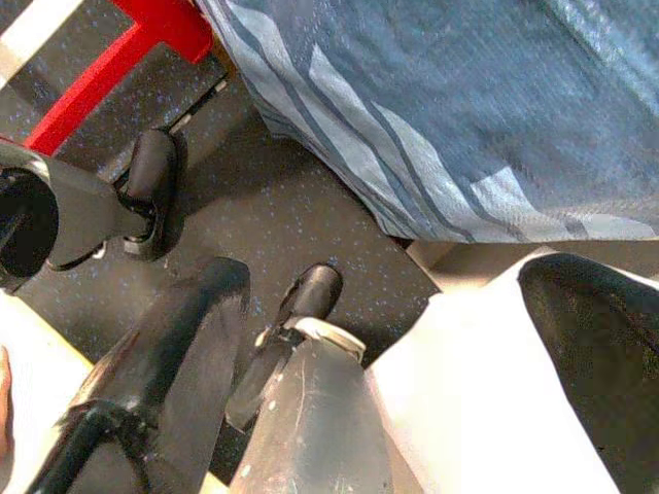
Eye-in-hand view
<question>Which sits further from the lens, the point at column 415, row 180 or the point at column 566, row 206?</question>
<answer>the point at column 415, row 180</answer>
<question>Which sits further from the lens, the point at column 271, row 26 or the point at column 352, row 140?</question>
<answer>the point at column 352, row 140</answer>
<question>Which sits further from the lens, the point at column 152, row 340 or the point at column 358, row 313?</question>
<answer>the point at column 358, row 313</answer>
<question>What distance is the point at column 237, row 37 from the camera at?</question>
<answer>about 31.2 cm</answer>
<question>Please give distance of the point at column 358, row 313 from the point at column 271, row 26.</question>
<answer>about 46.8 cm</answer>
